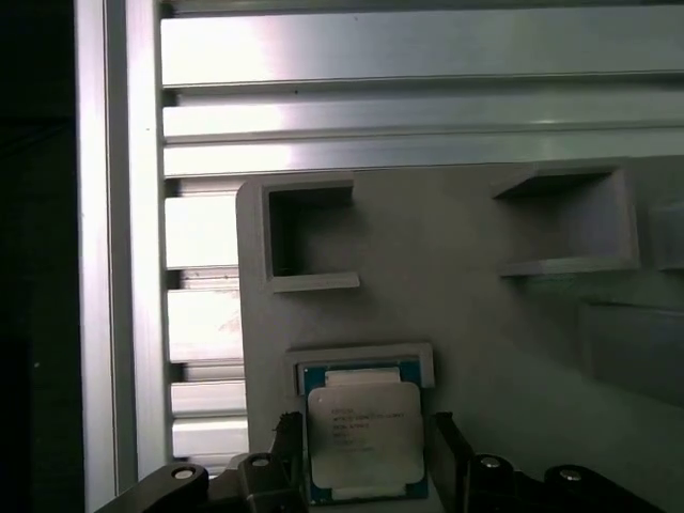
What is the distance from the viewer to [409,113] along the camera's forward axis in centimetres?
18.7

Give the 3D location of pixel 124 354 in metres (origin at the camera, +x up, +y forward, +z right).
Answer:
(-0.040, 0.181, -0.093)

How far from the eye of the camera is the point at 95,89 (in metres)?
0.182

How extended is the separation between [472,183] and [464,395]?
0.089m

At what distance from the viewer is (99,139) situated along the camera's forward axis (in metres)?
0.182

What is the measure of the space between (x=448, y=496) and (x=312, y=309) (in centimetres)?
8.5

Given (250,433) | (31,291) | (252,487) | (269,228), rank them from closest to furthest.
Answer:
(252,487)
(269,228)
(250,433)
(31,291)

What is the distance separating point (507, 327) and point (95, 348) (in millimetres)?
175

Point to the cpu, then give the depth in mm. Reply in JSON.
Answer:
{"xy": [362, 433], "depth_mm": 158}

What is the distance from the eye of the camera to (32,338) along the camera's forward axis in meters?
0.988

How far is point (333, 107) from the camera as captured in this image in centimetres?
18.6

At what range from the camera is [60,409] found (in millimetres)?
984

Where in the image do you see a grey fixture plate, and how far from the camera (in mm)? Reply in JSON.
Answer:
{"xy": [480, 320], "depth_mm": 177}

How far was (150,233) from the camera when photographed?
18.2 cm

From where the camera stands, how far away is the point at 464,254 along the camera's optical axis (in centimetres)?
17.8

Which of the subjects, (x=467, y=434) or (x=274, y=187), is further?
(x=467, y=434)

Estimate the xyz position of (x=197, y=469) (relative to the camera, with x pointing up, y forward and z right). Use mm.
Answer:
(-52, 106, -36)

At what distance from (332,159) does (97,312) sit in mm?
121

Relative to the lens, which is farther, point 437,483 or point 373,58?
point 373,58
